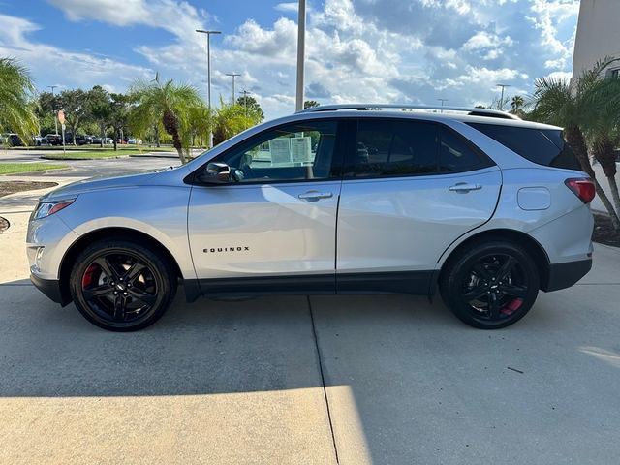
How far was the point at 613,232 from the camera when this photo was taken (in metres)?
8.20

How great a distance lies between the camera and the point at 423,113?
12.8ft

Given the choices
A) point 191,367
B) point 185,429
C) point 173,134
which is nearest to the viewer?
point 185,429

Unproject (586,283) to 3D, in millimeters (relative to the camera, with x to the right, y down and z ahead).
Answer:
(3262, 600, 5324)

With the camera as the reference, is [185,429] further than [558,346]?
No

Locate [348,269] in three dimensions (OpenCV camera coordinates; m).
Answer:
(0.32, 0.31, 3.75)

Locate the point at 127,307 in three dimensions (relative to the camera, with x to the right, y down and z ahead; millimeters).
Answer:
(-1534, 631, 3791)

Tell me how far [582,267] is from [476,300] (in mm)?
981

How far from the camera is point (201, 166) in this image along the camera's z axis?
3646mm

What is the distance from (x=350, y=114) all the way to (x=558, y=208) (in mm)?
1917

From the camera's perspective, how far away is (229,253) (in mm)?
3652

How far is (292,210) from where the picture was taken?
3604mm

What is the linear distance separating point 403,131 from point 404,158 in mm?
242

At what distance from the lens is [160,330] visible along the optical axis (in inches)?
151

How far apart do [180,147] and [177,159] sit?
24.1 meters

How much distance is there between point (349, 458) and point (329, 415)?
0.39 m

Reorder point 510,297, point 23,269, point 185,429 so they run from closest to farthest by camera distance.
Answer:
point 185,429 < point 510,297 < point 23,269

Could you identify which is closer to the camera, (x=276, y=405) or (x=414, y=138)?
(x=276, y=405)

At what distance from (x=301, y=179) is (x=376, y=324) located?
147 cm

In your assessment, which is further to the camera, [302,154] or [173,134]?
[173,134]

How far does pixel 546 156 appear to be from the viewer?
12.7 ft

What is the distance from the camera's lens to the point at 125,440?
251 cm

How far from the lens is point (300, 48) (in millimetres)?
10047
